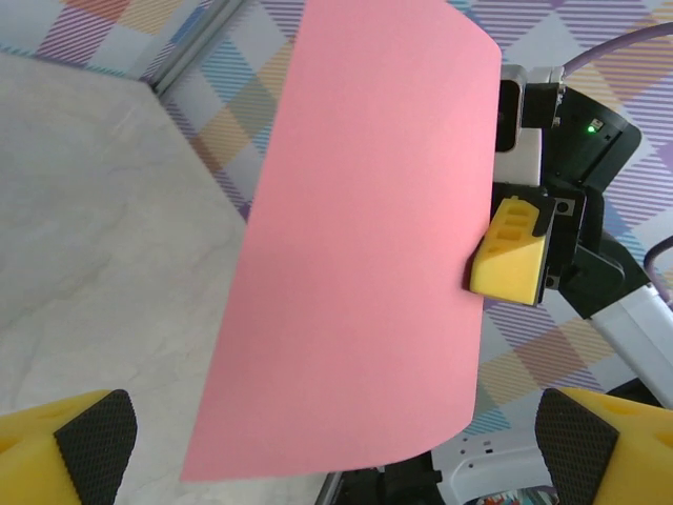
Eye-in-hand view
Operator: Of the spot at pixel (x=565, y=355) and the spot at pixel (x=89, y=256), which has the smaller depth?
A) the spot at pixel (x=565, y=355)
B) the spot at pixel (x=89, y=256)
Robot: B) the spot at pixel (x=89, y=256)
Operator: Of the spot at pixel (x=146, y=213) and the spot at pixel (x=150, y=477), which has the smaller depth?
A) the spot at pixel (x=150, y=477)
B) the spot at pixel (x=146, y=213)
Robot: A) the spot at pixel (x=150, y=477)
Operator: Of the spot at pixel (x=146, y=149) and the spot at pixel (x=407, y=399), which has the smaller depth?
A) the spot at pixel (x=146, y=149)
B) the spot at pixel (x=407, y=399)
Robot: B) the spot at pixel (x=407, y=399)
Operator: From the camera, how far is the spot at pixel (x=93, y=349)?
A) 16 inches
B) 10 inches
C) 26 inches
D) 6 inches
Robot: A) 16 inches
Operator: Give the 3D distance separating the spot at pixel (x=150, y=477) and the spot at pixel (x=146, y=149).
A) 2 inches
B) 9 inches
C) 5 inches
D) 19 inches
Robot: D) 19 inches
